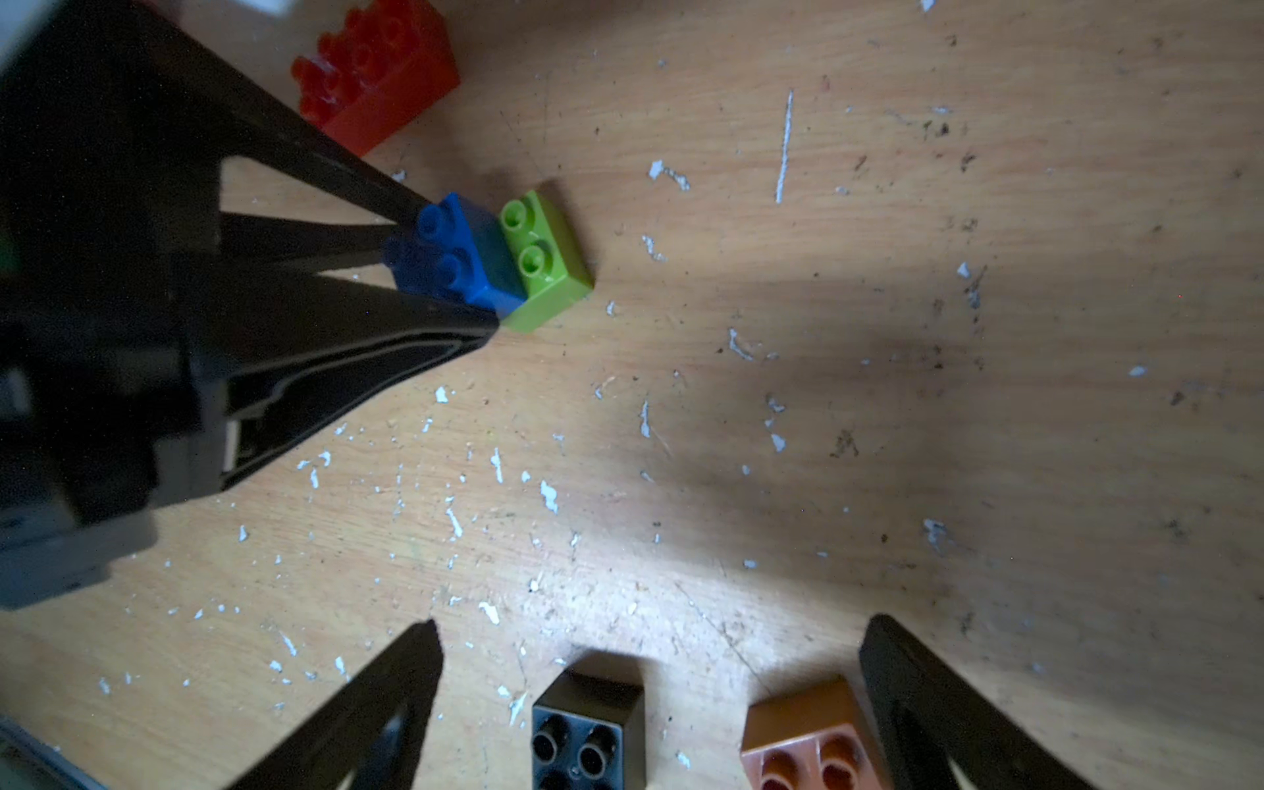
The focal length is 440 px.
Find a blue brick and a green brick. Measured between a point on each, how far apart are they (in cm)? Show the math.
Blue brick: pixel (454, 261), depth ~ 13.3 cm
Green brick: pixel (550, 267), depth ~ 14.3 cm
Gap across the image ~ 2.7 cm
Depth gap = 14.3 - 13.3 = 1.0 cm
Distance = sqrt(gap across the image**2 + depth gap**2) = sqrt(2.7**2 + 1.0**2) = 2.9 cm
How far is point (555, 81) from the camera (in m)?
0.167
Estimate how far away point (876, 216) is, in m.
0.129
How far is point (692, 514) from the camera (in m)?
0.144
